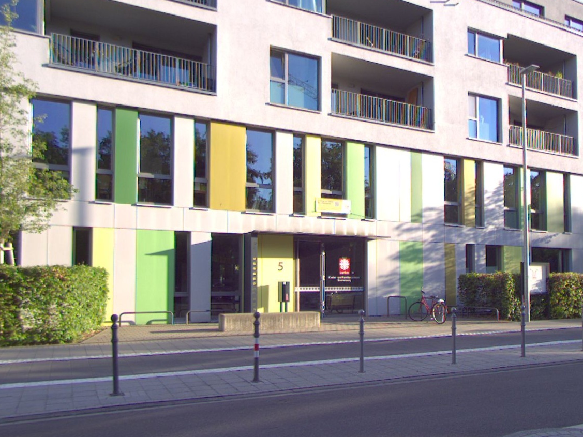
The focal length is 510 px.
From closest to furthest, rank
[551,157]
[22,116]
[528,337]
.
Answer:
[528,337] < [22,116] < [551,157]

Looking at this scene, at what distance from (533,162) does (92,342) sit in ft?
69.9

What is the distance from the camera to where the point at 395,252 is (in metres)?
20.7

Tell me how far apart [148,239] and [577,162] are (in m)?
21.6

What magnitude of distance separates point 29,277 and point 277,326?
631 cm

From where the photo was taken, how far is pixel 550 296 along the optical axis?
60.8ft

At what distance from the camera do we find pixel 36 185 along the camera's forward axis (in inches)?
504

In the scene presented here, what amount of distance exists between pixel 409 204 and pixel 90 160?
12148mm

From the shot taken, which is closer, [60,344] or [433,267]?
[60,344]

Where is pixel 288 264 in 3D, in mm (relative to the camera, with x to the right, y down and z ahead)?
(-71, 1610, 18719)

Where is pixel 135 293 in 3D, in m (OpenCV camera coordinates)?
(-4.92, 2.31, 16.53)

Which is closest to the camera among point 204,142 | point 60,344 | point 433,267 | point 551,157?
point 60,344

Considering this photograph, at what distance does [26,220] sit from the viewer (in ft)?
51.0

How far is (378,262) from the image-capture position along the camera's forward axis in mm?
20296

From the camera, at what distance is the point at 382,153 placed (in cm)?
2085

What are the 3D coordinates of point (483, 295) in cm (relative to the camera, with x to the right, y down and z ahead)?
(753, 290, 1927)

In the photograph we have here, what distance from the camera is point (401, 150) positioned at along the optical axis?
2127cm

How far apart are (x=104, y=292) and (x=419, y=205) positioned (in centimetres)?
1275

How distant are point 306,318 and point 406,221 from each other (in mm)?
7819

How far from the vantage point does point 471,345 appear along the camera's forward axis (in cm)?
1098

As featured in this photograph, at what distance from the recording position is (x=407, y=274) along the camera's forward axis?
2079 centimetres

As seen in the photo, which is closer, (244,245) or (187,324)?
(187,324)

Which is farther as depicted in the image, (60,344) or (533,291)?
(533,291)
